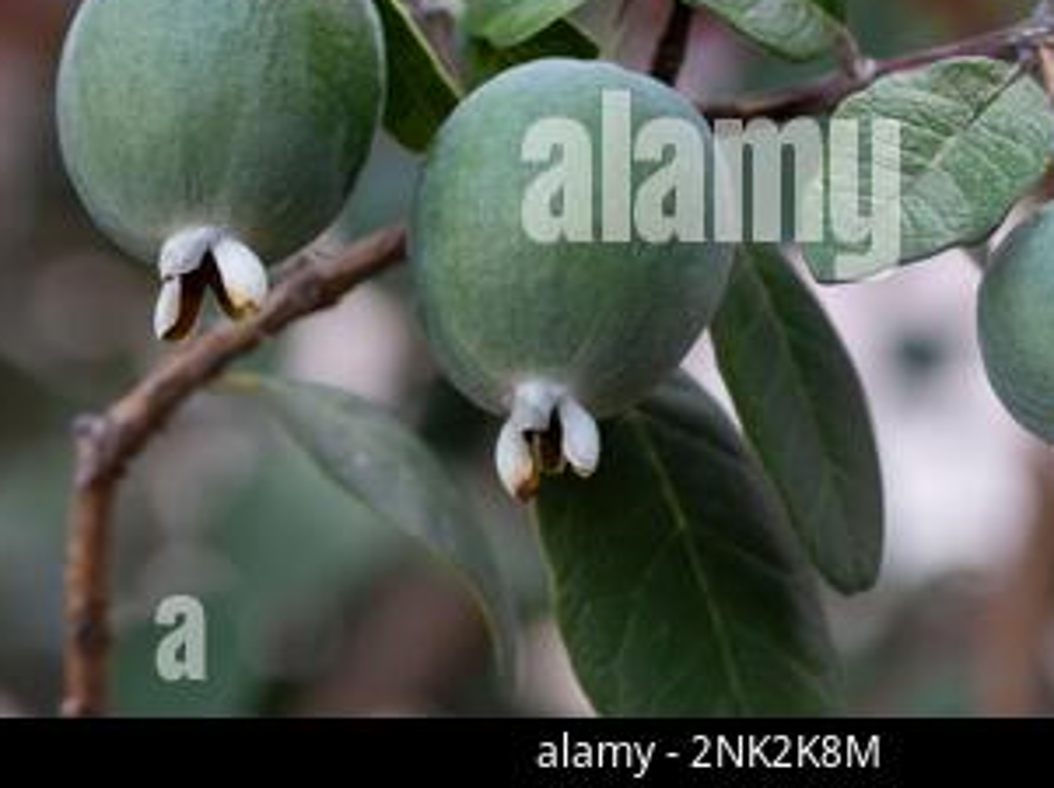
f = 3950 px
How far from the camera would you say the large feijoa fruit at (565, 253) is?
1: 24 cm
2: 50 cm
2: 50 cm
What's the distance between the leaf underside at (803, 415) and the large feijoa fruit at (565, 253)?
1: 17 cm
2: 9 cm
2: 9 cm
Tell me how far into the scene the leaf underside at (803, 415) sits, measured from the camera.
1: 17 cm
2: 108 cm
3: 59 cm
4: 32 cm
3: 59 cm
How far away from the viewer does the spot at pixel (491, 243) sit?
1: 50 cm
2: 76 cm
1: 50 cm
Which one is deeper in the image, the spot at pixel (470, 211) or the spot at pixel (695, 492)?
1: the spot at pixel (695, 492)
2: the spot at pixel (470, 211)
1: the spot at pixel (695, 492)
